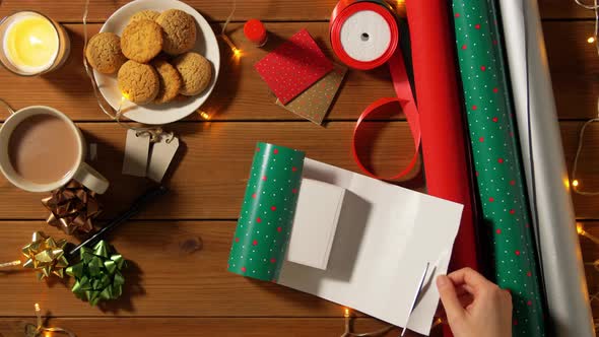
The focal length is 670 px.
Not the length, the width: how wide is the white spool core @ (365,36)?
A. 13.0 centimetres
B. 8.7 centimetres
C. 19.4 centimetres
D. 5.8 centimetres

D

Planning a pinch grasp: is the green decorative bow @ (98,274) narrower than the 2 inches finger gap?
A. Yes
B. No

B

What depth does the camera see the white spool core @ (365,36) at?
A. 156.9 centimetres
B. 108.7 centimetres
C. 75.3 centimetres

C

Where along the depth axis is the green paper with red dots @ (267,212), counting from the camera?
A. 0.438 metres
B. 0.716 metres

B

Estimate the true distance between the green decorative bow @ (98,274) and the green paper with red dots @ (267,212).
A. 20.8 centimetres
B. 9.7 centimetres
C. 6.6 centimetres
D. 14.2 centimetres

A

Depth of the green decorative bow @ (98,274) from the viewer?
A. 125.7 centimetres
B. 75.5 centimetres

B

